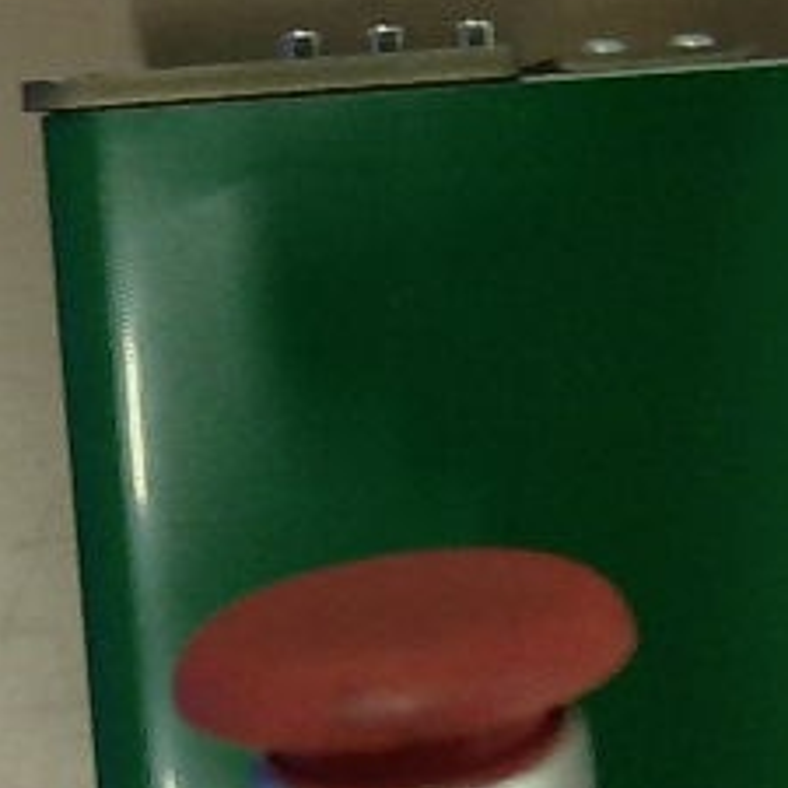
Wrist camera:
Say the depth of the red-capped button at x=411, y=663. Maybe 14 cm.
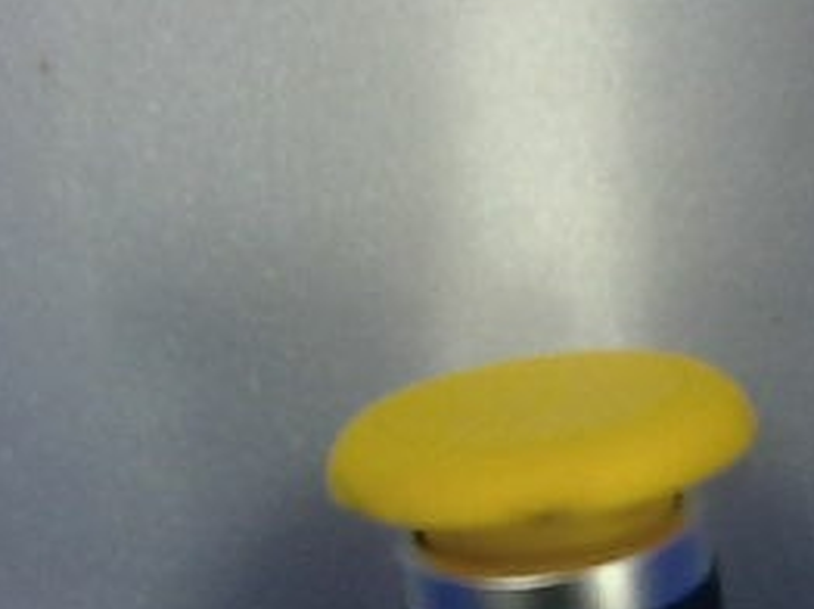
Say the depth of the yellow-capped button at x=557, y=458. Maybe 13 cm.
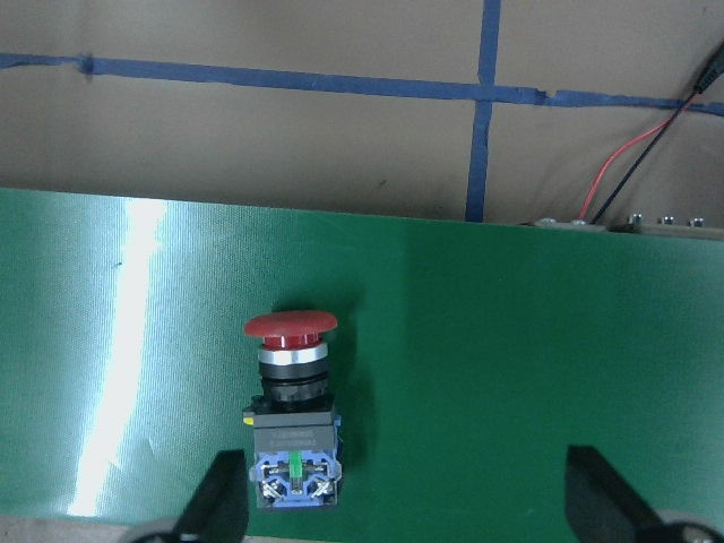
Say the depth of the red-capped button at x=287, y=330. Maybe 21 cm.
